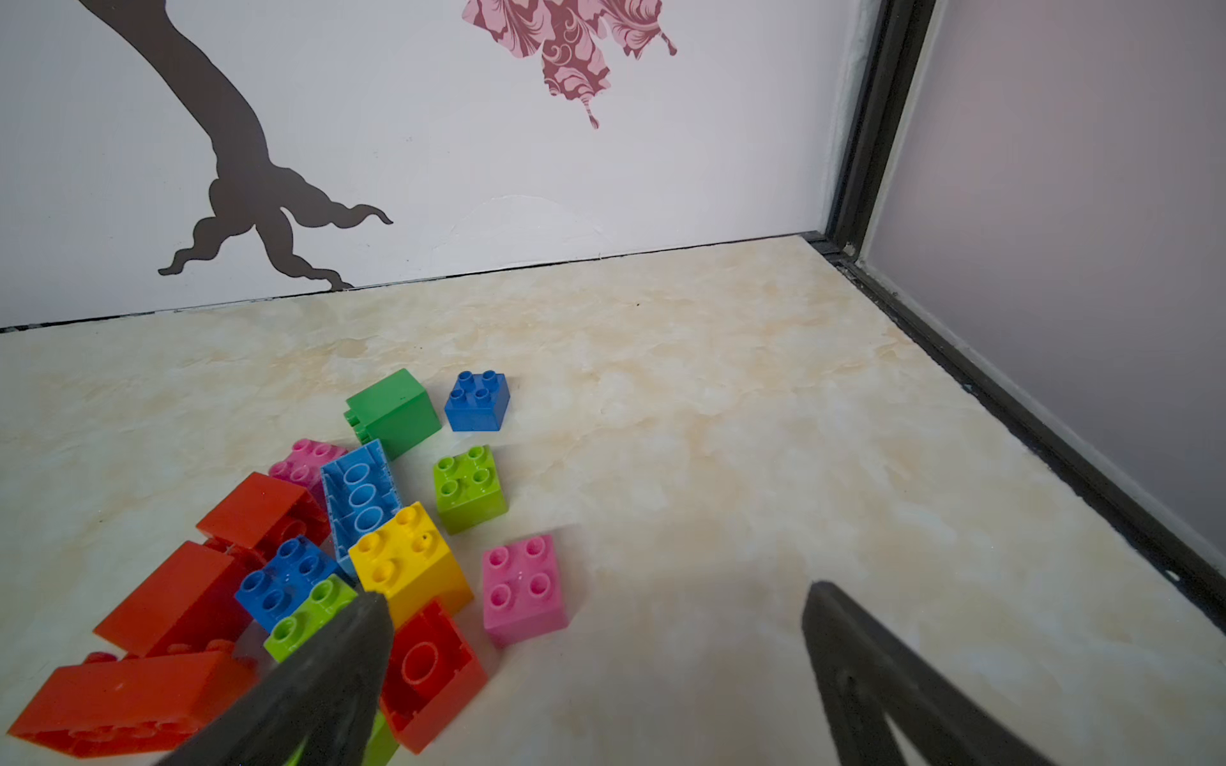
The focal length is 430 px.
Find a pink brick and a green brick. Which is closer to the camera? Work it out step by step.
Pink brick: at (521, 583), depth ≈ 18.5 cm
Green brick: at (389, 413), depth ≈ 25.3 cm
Comparison: 18.5 < 25.3
Answer: pink brick
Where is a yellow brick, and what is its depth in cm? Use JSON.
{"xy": [402, 556], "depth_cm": 17.9}
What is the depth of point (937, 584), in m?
0.186
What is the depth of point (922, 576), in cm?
18.9
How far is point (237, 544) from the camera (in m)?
0.199
